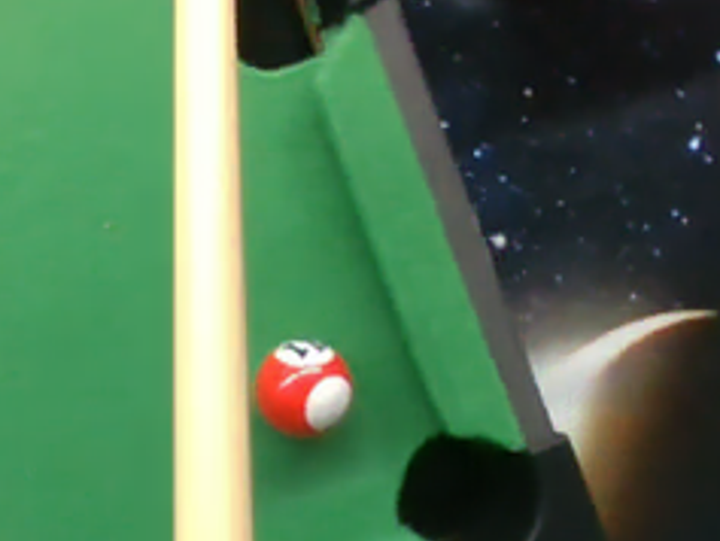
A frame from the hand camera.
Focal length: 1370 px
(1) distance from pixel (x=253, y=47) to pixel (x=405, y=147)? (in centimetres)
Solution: 5.5 cm
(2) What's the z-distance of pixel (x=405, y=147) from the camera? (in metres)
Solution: 0.358 m
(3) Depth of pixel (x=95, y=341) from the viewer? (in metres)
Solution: 0.356 m
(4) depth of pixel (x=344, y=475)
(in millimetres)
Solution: 370 mm
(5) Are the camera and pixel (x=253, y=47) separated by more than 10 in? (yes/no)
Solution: yes
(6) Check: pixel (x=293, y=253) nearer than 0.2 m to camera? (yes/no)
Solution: no
